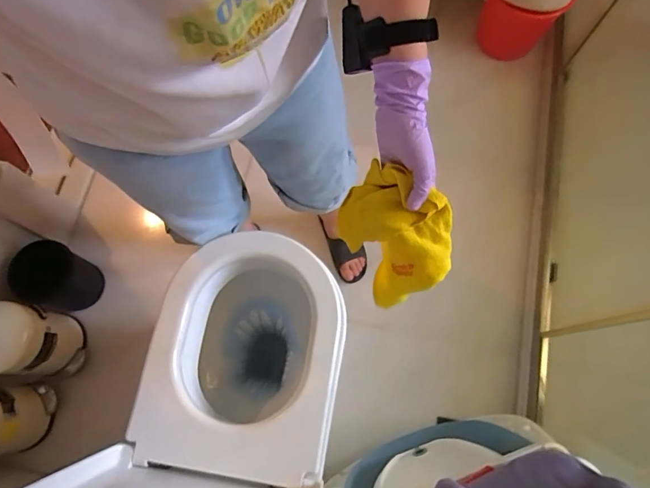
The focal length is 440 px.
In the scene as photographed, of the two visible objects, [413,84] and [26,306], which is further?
[26,306]

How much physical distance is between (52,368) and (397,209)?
1065 millimetres

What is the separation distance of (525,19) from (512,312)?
86.4 cm

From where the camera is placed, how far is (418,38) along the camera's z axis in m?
0.456

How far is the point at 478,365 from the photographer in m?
1.187

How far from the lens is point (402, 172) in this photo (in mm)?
510

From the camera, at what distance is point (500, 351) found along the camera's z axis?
118.3cm

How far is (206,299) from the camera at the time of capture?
838 mm

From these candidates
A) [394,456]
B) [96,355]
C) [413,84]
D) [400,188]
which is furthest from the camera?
[96,355]

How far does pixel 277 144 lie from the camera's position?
2.061 ft

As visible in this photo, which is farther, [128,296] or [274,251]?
[128,296]

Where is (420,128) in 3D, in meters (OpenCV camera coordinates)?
(0.105, -0.127, 0.483)

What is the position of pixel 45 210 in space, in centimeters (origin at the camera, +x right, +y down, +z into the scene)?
(-77.5, -9.4, 120.5)

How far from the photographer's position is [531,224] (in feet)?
4.253

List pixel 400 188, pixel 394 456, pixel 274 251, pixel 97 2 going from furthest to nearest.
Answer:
pixel 394 456 → pixel 274 251 → pixel 400 188 → pixel 97 2

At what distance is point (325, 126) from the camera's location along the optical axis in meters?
0.670

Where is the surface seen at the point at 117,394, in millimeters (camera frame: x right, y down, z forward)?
(-592, 428, 1236)

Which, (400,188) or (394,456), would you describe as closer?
(400,188)

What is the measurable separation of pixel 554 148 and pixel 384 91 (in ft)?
3.521

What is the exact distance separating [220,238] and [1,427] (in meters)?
0.695

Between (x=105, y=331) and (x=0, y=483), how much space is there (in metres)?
0.423

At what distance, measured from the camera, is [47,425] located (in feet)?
3.719

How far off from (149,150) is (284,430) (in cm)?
51.4
